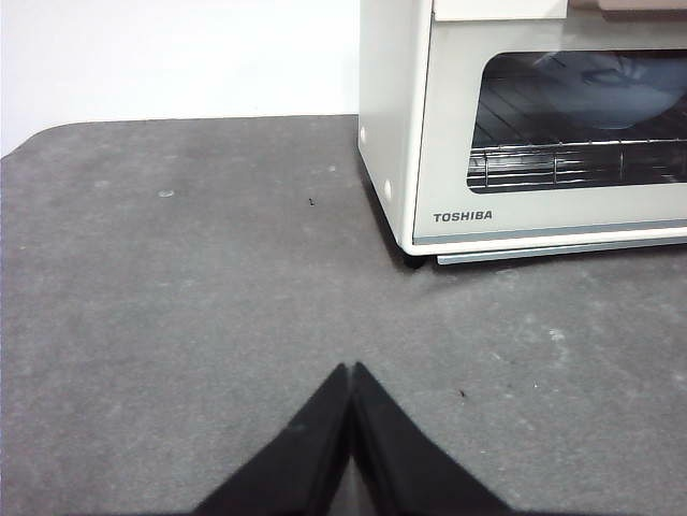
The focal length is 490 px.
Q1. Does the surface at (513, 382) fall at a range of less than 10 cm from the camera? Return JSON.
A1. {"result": false}

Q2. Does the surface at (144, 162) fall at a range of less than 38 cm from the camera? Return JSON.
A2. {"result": false}

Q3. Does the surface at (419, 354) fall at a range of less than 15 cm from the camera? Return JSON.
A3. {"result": false}

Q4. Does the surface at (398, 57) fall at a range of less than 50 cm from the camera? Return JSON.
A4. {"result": true}

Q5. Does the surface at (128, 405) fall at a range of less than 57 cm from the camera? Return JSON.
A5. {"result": true}

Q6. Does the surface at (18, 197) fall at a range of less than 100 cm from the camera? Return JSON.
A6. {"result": true}

